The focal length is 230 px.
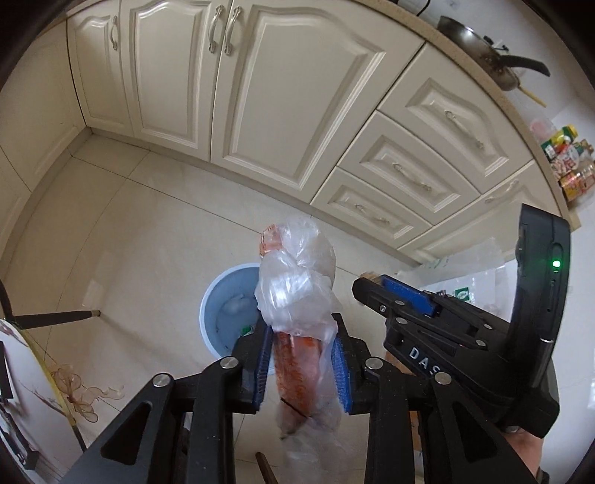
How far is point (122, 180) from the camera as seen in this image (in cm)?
73.4

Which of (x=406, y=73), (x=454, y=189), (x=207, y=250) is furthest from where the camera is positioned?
(x=207, y=250)

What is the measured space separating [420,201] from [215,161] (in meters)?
0.734

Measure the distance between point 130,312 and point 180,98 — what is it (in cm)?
70.8

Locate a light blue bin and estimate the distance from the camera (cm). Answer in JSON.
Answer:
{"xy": [222, 282], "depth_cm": 53.0}

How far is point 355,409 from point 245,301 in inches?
27.04

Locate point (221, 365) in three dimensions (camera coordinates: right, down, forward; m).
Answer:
(-0.028, 0.039, 0.077)

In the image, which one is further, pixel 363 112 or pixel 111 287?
pixel 111 287

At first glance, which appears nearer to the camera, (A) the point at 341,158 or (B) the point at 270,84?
(B) the point at 270,84

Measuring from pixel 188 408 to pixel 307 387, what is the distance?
6.0cm

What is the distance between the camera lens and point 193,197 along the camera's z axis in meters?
0.816

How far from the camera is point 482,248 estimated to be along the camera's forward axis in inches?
25.30

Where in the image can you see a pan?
(479, 51)

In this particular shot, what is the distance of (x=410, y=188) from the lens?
0.641 m

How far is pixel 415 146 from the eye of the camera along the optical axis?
0.505 metres

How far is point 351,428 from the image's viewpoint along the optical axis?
0.708 m

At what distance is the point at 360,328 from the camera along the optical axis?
86.7 centimetres

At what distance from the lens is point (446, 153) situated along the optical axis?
0.479m

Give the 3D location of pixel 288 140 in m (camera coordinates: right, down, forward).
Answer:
(-0.030, -0.352, 0.629)
